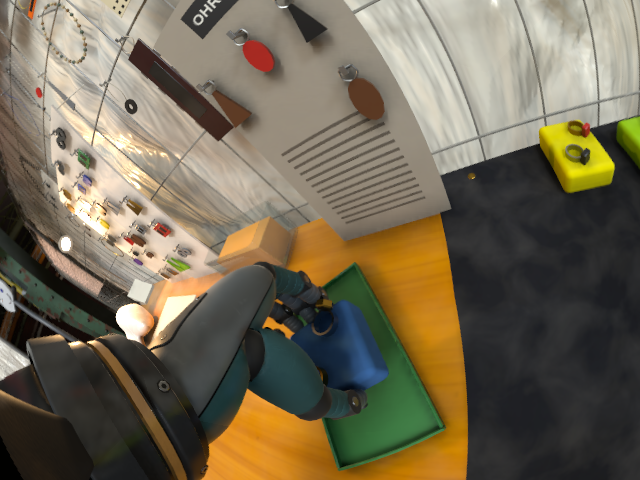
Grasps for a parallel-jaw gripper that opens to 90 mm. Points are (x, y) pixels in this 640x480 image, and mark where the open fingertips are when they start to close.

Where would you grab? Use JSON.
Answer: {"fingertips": [[383, 341], [406, 325]]}

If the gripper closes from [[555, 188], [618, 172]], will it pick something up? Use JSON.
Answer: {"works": true}

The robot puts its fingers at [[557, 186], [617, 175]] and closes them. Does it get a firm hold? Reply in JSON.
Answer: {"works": true}

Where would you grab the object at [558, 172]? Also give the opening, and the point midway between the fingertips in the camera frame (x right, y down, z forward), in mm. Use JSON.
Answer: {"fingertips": [[553, 187], [619, 172]], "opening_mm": 89, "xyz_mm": [258, -58, 130]}

